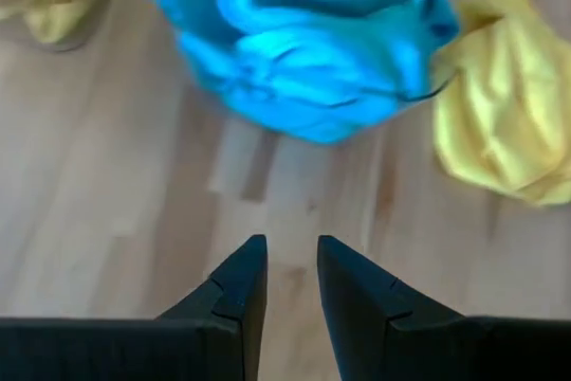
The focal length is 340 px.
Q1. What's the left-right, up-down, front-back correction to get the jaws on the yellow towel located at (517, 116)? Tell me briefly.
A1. Move the gripper 205 mm right, 18 mm up and 199 mm forward.

